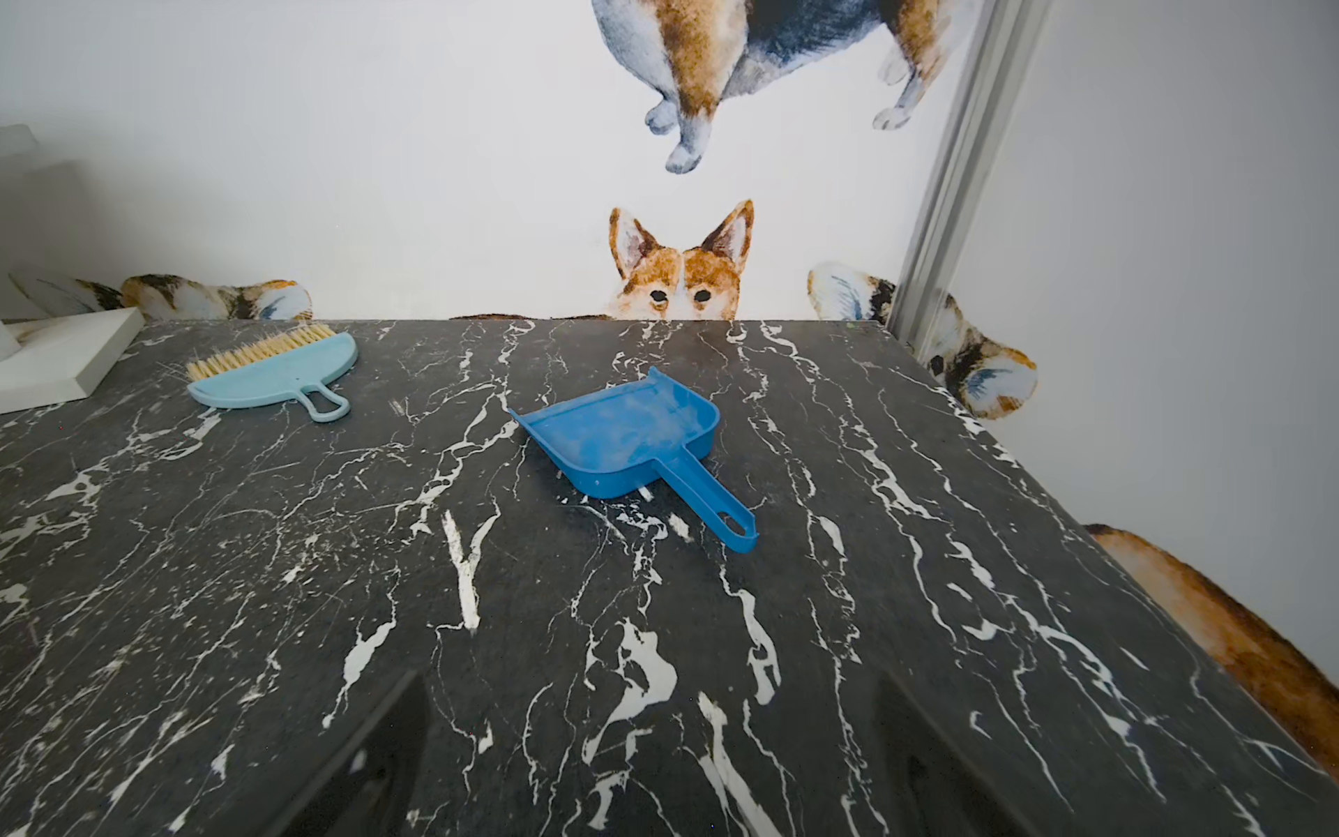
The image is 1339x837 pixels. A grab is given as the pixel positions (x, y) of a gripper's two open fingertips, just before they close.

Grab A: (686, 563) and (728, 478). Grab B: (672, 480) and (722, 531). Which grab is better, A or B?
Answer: A

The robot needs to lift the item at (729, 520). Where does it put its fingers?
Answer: [[595, 465], [634, 525]]

